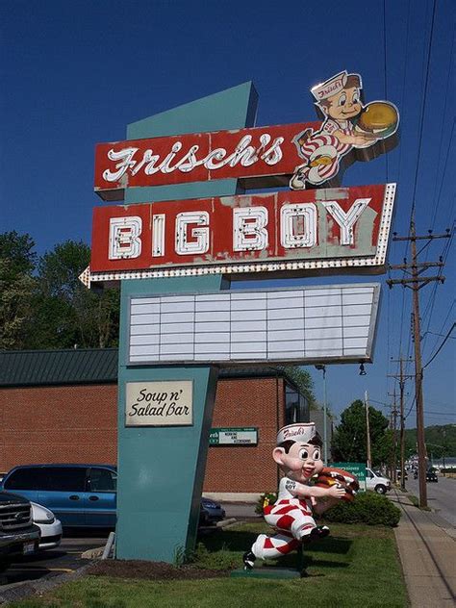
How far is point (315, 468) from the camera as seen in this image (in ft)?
40.1

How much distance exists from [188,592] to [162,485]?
328 cm

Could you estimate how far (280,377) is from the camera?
110ft

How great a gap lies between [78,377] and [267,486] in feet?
31.8

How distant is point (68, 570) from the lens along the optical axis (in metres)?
12.9

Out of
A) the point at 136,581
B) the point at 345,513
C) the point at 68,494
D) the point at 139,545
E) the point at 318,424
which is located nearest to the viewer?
the point at 136,581

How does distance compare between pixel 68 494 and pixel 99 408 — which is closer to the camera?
pixel 68 494

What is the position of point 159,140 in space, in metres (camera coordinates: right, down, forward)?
(-1.36, -3.22, 15.22)

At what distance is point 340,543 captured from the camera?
55.6ft

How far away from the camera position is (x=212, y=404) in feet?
47.0

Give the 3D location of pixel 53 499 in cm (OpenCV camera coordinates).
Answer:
(-415, 465, 1828)

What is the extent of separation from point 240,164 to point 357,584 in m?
7.69

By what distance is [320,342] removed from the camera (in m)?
13.3

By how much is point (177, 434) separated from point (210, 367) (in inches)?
52.5

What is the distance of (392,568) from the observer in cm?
1353

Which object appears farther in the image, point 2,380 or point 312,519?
point 2,380

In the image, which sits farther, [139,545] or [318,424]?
[318,424]

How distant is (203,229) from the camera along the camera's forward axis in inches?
562

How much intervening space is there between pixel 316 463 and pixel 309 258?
3603 mm

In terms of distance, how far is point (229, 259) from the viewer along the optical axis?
14.1m

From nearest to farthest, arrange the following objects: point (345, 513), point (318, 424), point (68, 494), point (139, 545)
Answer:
point (139, 545)
point (68, 494)
point (345, 513)
point (318, 424)

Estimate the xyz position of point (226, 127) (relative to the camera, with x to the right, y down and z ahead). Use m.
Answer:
(-0.03, -3.43, 14.95)

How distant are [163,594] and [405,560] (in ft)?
20.6
